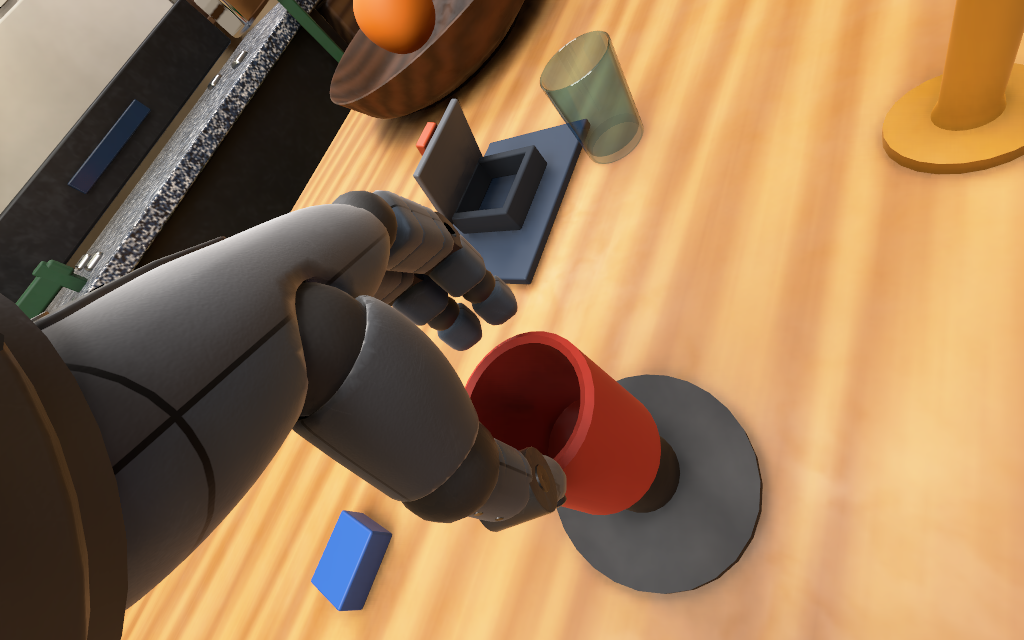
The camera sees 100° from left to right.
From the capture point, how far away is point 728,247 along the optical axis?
0.281 meters

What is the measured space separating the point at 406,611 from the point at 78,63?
7.998ft

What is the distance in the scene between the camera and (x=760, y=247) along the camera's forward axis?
0.269m

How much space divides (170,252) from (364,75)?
0.797m

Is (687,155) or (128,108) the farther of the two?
(128,108)

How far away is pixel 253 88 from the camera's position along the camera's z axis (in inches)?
48.79

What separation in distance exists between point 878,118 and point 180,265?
0.358 meters

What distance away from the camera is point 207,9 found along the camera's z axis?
5.541 ft

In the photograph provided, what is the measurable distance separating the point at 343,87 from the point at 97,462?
838 millimetres

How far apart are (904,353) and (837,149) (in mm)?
139

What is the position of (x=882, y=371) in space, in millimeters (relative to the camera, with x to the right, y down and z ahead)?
(179, 25, 207)

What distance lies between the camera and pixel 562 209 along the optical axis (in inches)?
15.34

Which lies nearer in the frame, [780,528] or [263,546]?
[780,528]

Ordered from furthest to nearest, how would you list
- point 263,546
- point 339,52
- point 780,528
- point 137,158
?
1. point 137,158
2. point 339,52
3. point 263,546
4. point 780,528

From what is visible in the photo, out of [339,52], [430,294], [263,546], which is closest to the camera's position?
[430,294]

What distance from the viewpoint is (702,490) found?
0.711 ft

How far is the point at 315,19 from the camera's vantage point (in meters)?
1.381

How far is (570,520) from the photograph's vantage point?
0.824 feet

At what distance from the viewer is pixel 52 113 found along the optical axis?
1630 millimetres

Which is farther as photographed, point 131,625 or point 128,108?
point 128,108

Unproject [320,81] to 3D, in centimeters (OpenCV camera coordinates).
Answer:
(-62.9, -78.4, 140.9)

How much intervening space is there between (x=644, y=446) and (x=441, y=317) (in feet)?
0.320

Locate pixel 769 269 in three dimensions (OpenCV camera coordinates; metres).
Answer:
(0.156, -0.031, 0.260)
